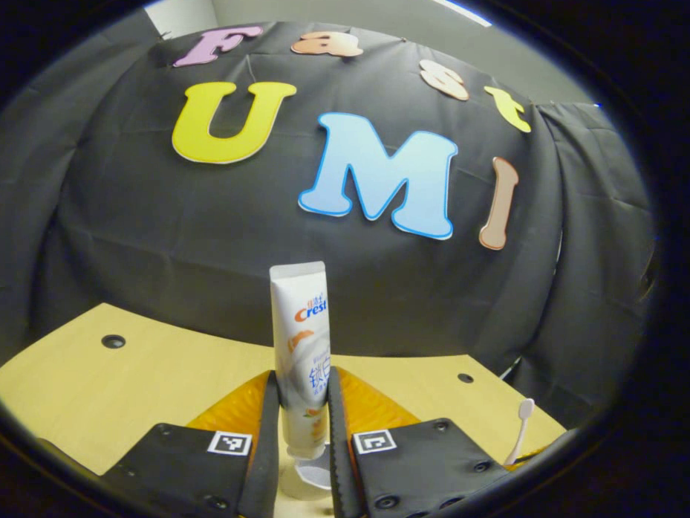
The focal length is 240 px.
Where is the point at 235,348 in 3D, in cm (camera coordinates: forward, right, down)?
(47.1, -24.6, 23.6)

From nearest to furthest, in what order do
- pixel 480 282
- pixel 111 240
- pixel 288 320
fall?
pixel 288 320 → pixel 111 240 → pixel 480 282

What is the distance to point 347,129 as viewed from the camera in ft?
1.621

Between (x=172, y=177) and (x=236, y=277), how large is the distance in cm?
32.1

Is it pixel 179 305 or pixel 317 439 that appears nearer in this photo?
pixel 317 439

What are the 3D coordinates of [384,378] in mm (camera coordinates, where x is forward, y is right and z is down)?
(521, 111, 333)

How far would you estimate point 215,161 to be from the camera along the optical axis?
1.438ft

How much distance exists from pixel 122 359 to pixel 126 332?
0.114m

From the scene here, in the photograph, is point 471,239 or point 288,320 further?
point 471,239

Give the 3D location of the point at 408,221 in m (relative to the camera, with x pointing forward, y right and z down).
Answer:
(0.562, 0.158, -0.104)

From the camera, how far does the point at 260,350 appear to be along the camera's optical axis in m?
0.500

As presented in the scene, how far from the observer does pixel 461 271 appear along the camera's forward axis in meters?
0.630

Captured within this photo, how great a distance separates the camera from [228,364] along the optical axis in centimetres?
40.0

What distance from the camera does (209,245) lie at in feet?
1.545

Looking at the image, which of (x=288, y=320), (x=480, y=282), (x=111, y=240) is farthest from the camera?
(x=480, y=282)

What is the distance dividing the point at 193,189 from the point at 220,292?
11.23 inches

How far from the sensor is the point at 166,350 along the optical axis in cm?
35.3

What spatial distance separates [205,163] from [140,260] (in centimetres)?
32.2

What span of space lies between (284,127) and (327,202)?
0.233m

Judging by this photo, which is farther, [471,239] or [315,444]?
[471,239]

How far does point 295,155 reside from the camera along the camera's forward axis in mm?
483

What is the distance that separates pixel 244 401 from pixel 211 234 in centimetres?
47.8

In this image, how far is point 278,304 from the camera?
0.095m
